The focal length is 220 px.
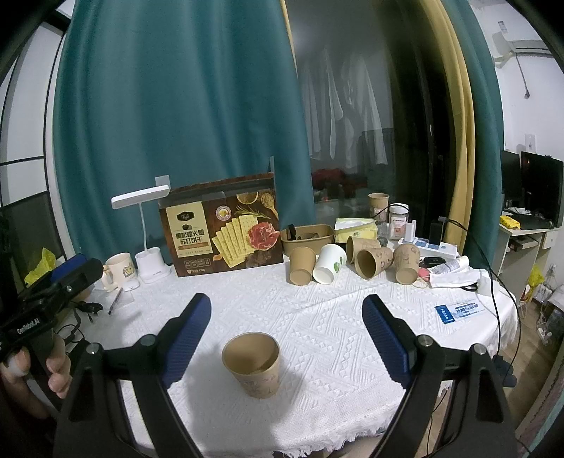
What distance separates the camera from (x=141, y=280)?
1.903ft

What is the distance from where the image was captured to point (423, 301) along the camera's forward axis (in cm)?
37.5

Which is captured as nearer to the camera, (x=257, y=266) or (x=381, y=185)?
(x=257, y=266)

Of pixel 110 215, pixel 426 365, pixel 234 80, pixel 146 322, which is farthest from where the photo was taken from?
pixel 110 215

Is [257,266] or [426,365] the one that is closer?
[426,365]

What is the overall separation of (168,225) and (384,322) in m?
0.595

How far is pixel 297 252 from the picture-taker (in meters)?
0.545

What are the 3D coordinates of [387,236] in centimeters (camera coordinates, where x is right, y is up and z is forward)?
(34.4, -0.4, 66.7)

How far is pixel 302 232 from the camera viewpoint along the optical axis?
0.716m

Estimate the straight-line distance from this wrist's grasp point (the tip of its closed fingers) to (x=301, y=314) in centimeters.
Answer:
31.0

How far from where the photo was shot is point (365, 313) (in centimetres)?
10.8

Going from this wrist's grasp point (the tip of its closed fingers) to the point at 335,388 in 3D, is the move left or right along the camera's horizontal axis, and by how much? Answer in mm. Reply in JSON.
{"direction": "right", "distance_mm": 72}

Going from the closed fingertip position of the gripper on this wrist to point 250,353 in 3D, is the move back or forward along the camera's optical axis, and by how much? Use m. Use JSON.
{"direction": "forward", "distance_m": 0.145}

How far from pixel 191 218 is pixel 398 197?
3.883 ft

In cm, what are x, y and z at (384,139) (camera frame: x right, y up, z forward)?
(65.6, 63.7, 121.5)

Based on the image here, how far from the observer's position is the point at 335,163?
3.842ft

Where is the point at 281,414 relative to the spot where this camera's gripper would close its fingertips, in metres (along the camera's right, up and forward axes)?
(-0.006, -0.203, 0.088)

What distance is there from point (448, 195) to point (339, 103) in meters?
0.807

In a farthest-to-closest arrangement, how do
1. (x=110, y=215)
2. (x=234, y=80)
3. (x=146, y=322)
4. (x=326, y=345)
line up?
(x=110, y=215)
(x=234, y=80)
(x=146, y=322)
(x=326, y=345)

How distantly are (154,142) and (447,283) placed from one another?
90.4 centimetres

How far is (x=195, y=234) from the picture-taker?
1.848 ft

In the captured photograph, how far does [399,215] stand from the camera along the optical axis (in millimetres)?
626

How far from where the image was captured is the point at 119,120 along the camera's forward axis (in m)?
0.479

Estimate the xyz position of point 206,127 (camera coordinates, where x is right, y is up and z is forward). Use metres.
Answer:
(-0.240, 0.333, 0.573)

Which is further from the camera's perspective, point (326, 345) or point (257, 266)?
point (257, 266)

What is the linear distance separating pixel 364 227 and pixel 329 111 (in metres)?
0.822

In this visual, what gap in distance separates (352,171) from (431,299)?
1.020 m
